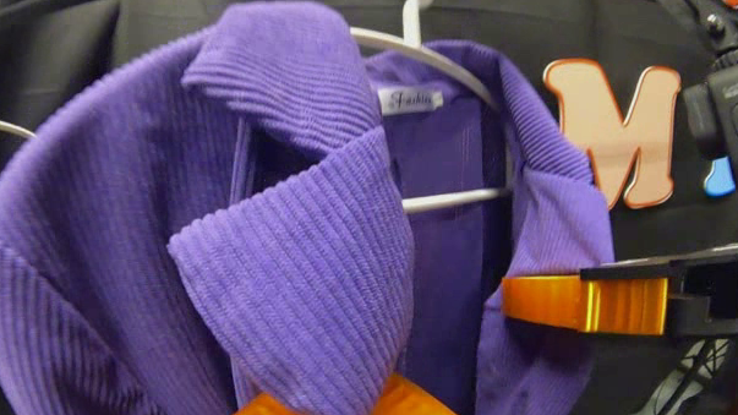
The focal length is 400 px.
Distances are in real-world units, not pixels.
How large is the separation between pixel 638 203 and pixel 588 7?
0.389 m

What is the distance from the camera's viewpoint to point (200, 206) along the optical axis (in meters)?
0.123

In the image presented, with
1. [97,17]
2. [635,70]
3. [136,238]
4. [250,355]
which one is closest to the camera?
[250,355]

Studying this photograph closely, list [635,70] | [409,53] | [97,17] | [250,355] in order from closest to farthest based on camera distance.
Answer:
[250,355], [409,53], [97,17], [635,70]

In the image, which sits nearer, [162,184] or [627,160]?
[162,184]

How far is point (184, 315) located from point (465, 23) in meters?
0.548

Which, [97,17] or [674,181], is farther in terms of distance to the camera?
[674,181]

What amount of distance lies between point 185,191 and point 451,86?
0.178m

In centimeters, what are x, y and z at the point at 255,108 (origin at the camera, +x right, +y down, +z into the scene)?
(-3.2, -3.2, 10.4)

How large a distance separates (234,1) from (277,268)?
0.576 meters

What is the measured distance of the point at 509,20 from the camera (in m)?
0.494

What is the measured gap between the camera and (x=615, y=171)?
548mm

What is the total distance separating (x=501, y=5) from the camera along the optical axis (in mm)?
489

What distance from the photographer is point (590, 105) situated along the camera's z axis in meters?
0.509

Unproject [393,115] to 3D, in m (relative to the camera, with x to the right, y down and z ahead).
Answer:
(0.014, -0.057, 0.209)

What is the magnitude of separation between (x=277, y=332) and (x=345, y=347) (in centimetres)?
1.8

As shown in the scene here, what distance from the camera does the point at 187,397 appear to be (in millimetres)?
117

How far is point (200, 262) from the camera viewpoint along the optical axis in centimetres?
8.7

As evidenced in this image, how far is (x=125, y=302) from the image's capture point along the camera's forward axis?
108 millimetres

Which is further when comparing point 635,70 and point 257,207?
point 635,70

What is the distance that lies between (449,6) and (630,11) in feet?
1.215

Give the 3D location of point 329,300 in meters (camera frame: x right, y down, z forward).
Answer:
(-0.009, 0.026, 0.092)

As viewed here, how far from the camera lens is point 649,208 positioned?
0.576 m
